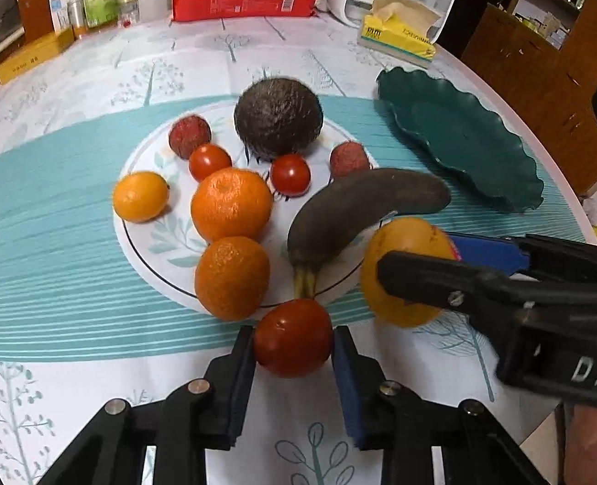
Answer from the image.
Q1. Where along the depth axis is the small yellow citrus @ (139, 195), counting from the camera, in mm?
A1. 143 millimetres

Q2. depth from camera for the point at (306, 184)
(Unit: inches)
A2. 7.1 inches

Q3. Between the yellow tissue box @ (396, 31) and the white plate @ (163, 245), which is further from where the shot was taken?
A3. the yellow tissue box

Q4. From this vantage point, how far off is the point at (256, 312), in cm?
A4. 14.6 centimetres

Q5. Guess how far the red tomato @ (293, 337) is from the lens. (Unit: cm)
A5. 10.2 centimetres

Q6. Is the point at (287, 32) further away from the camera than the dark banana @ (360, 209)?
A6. yes

